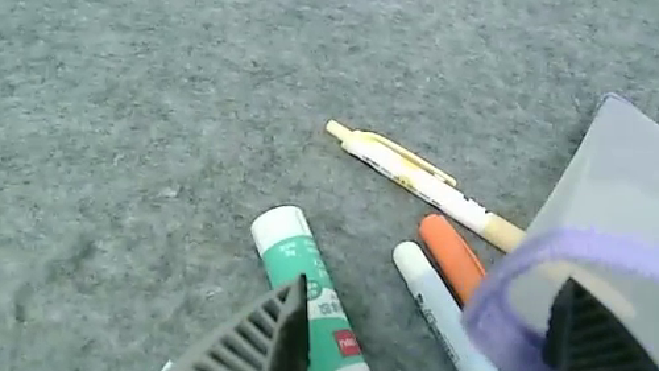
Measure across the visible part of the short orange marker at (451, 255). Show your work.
True span ≈ 1.4 cm
Edges: (437, 265), (468, 245)
Apparent span = √((468 - 437)² + (265 - 245)²) = 37 px
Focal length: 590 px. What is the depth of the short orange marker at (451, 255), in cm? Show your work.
Distance from the camera = focal length · true span / apparent span = 590 · 1.4 / 37 = 22.3 cm
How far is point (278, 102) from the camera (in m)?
0.26
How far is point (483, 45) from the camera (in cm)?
31.7
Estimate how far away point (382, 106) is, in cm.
27.3
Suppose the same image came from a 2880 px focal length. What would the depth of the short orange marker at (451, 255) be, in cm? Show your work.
Distance from the camera = focal length · true span / apparent span = 2880 · 1.4 / 37 = 109.0 cm
